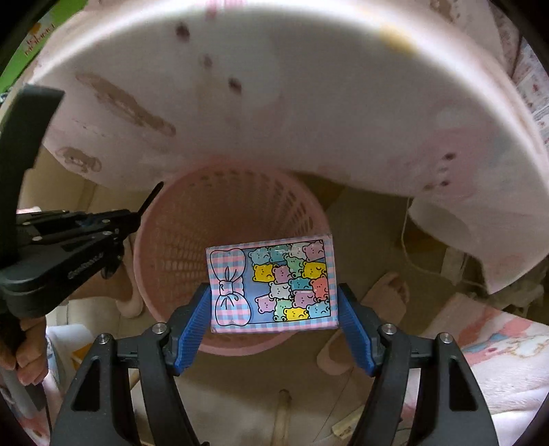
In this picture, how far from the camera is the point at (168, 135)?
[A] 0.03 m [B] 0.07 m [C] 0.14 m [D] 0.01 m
C
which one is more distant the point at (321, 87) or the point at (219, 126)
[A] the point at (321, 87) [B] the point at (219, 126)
B
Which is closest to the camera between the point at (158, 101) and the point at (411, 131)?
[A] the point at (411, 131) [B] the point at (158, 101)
A
